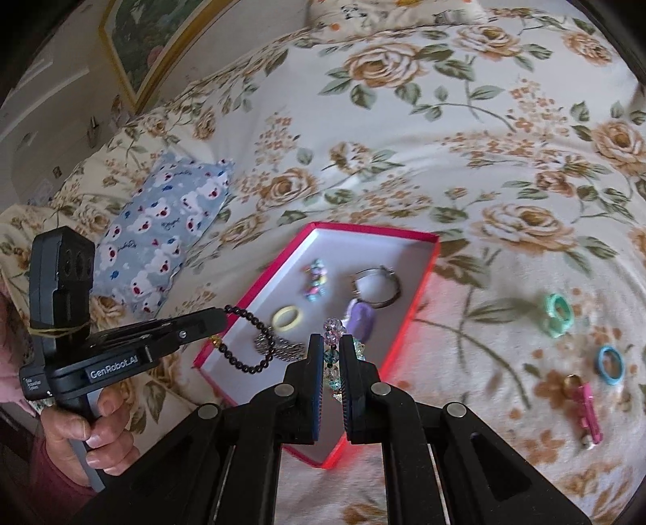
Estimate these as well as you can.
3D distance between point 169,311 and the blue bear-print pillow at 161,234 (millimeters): 215
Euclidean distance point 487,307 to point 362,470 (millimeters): 191
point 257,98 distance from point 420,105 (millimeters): 412
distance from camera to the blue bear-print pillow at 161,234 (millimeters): 539
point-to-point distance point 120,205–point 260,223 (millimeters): 518
